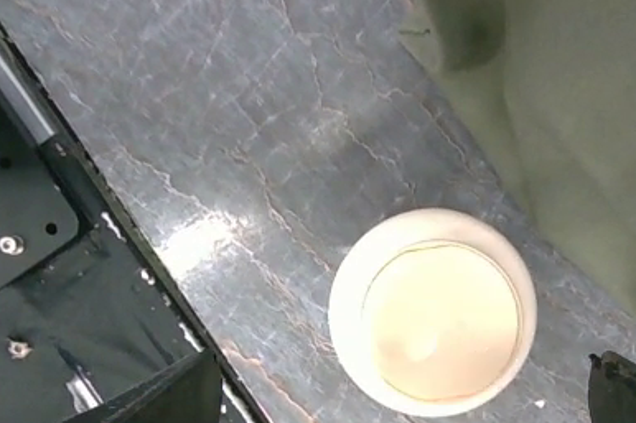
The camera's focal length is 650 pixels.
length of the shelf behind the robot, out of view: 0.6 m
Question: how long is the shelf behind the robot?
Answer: 0.6 m

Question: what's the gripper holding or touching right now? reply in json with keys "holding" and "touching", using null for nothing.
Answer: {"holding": null, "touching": null}

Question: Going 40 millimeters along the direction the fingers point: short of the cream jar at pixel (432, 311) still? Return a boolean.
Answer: false

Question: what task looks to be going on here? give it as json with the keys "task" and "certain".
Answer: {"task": "possibly reaching for the round cream-colored object", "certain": false}

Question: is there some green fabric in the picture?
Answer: yes, there's green fabric in the top right.

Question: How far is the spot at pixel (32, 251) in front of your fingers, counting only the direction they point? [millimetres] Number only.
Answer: 143

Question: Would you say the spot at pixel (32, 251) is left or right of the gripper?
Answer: left

